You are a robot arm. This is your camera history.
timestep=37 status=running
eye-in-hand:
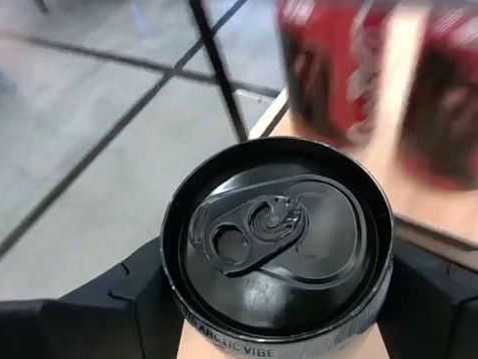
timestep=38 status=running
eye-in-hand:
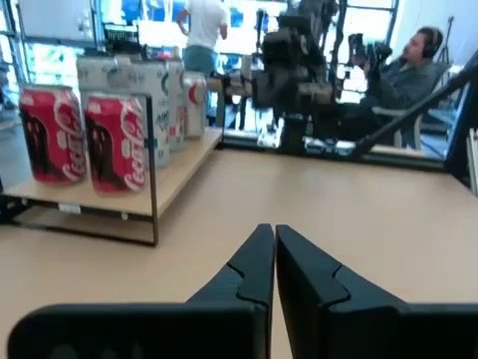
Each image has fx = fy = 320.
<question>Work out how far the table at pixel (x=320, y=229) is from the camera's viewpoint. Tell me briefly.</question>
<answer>Around 464 millimetres.</answer>
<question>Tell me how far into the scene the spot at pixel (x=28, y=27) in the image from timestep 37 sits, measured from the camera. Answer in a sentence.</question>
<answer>Its depth is about 2985 millimetres.</answer>
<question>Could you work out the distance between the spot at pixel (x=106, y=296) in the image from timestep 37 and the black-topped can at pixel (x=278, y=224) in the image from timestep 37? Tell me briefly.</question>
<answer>About 43 millimetres apart.</answer>
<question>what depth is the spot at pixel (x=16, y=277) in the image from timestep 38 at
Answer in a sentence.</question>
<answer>The spot at pixel (x=16, y=277) in the image from timestep 38 sits about 330 millimetres away.</answer>
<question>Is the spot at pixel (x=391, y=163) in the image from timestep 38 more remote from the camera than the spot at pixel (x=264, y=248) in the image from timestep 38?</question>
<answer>yes</answer>
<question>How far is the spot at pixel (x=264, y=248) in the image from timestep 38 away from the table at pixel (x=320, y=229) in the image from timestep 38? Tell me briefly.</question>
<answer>Estimated: 399 millimetres.</answer>
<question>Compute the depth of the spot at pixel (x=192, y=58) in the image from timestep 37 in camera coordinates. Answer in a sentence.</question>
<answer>I'd say 2017 millimetres.</answer>
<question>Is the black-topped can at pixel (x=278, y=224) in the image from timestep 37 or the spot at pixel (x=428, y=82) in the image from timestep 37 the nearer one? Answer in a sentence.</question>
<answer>The black-topped can at pixel (x=278, y=224) in the image from timestep 37 is nearer.</answer>
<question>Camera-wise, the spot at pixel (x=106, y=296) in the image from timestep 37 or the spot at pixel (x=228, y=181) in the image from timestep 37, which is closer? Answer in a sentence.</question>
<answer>The closer one is the spot at pixel (x=106, y=296) in the image from timestep 37.</answer>
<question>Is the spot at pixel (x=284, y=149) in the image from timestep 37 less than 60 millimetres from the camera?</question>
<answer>no</answer>
